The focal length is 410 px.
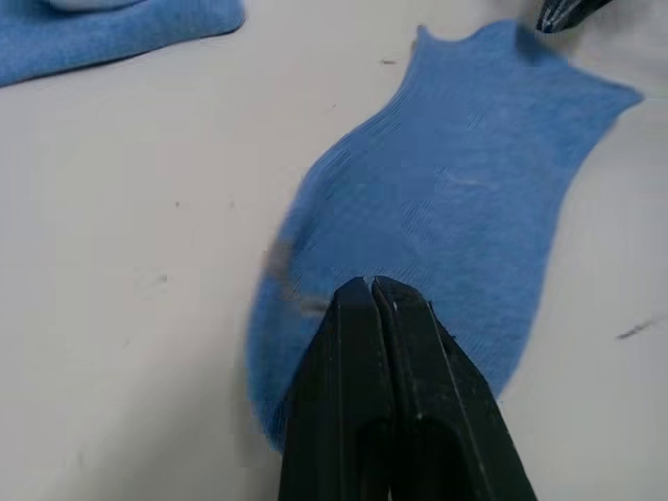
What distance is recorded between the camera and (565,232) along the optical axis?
128 millimetres

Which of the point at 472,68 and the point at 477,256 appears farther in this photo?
the point at 472,68

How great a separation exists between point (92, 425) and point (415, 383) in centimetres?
7.5

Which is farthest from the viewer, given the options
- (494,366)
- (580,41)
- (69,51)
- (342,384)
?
(580,41)

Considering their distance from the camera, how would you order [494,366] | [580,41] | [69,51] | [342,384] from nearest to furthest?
[342,384] → [494,366] → [69,51] → [580,41]

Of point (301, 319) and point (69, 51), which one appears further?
point (69, 51)

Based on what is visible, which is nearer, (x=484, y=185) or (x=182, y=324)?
(x=182, y=324)

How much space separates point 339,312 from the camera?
75 mm

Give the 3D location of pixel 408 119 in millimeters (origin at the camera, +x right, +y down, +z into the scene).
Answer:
(28, -48, 153)

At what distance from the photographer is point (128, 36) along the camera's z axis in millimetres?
183

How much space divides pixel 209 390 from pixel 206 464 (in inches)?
0.61

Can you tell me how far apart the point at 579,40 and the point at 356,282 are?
0.204 metres

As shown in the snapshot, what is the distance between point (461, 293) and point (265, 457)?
62 millimetres

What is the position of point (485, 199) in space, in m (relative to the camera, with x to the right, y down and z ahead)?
(0.047, -0.016, 0.129)

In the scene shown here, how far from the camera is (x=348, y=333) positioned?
0.228ft

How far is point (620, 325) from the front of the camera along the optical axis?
11.1cm

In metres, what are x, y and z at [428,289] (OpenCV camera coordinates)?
(0.025, 0.011, 0.110)

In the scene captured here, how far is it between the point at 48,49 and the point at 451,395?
0.681 feet

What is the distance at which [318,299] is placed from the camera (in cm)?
10.4

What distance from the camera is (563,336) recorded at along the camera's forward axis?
0.350 feet

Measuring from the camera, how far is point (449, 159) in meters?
0.139

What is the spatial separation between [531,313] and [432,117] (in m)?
0.082

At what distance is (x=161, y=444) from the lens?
0.089 meters
